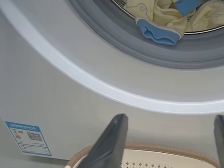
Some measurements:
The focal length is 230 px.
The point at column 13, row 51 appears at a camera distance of 13 in.
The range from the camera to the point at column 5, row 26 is 12 in.
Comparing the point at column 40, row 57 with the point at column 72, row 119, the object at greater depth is the point at column 72, row 119.
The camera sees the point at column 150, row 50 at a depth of 12 in.
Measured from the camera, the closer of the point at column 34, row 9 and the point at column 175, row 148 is the point at column 34, row 9.
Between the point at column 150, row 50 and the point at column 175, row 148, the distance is 8 in.
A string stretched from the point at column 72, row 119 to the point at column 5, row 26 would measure 7 in.
